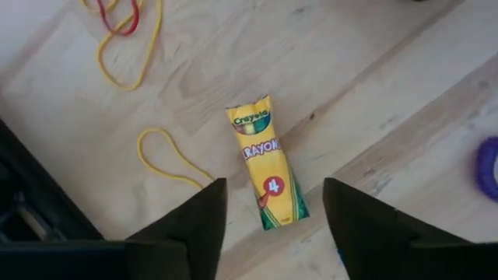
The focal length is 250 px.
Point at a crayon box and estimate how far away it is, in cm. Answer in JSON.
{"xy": [265, 162], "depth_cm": 17.9}
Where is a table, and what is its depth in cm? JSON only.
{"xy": [366, 70], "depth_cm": 17.9}
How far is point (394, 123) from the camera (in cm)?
18.2
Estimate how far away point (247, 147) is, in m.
0.179
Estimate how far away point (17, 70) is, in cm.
23.0
